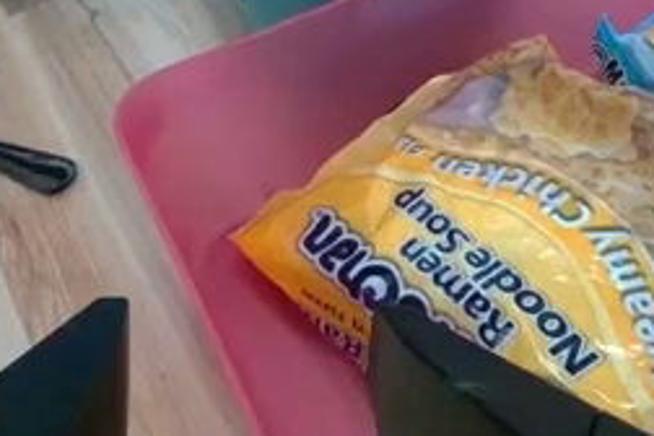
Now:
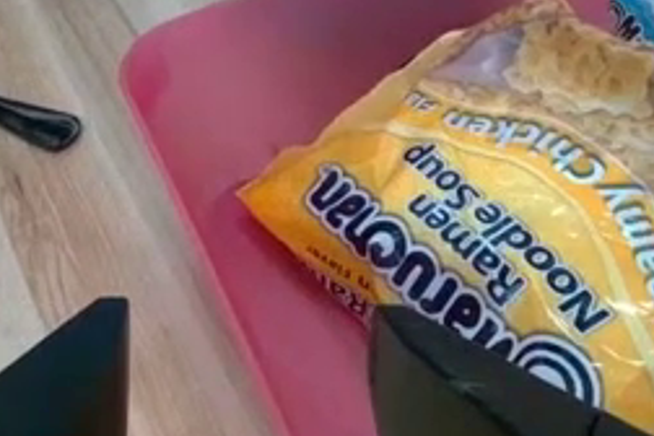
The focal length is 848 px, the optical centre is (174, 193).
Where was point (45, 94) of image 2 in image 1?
[40, 138]
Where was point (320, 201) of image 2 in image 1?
[313, 244]
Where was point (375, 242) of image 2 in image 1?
[367, 286]
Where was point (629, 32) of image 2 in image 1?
[612, 76]
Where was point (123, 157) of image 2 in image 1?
[118, 200]
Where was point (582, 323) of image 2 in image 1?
[572, 366]
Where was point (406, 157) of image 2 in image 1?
[396, 201]
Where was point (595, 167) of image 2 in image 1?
[582, 210]
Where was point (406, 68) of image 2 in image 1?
[395, 113]
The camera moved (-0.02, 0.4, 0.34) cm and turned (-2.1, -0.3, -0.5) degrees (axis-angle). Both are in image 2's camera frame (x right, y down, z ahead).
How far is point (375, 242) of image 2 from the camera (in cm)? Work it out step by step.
Same point in image 1: (367, 286)
Lens distortion: small
Without the rotation = (367, 286) rotated by (2.1, 0.3, 0.5) degrees = (370, 256)
Shift in y = 256 - 242 = 14 px
Pixels from centre = 256 - 193 = 63 px
Depth = (focal length × move down - pixels from centre × move ahead) / shift = (848 × 0.4 - 63 × 0.34) / 14 = (339.2 - 21.42) / 14 = 317.78 / 14 = 22.7 cm
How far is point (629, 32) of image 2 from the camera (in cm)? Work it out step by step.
Same point in image 1: (612, 76)
Lens distortion: small
Without the rotation = (612, 76) rotated by (2.1, 0.3, 0.5) degrees = (621, 48)
Shift in y = 48 - 32 = 16 px
Pixels from centre = 48 - 193 = -145 px
Depth = (focal length × move down - pixels from centre × move ahead) / shift = (848 × 0.4 - (-145) × 0.34) / 16 = (339.2 - (-49.3)) / 16 = 388.5 / 16 = 24.3 cm
